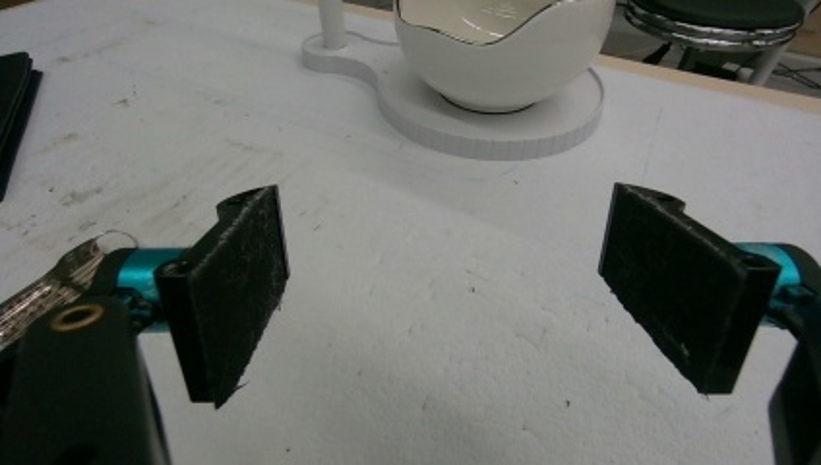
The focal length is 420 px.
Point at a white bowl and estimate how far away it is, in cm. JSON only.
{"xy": [496, 53], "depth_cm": 22.8}
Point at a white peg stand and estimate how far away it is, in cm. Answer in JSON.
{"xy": [535, 132], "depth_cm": 27.0}
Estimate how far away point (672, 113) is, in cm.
31.0
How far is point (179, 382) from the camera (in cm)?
16.9
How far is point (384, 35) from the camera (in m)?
0.414
